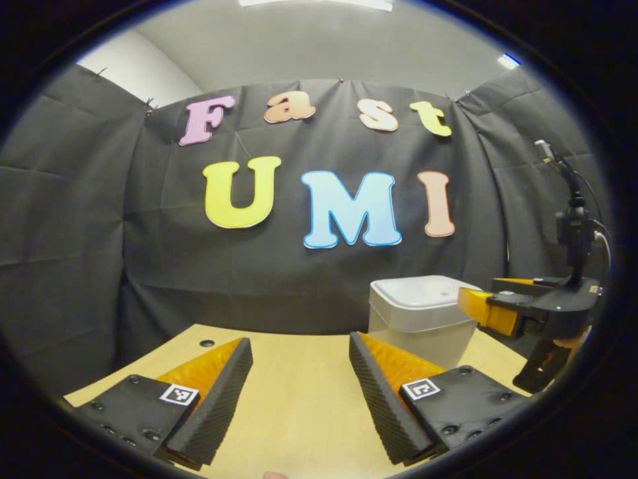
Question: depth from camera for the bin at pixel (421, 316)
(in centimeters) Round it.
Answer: 32 cm

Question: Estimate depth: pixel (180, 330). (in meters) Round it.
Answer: 0.79 m

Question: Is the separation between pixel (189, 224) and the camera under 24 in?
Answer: No

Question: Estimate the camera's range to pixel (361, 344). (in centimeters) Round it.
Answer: 13 cm

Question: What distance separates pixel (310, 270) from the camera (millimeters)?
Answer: 807 mm

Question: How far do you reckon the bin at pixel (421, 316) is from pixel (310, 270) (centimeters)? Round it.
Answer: 54 cm

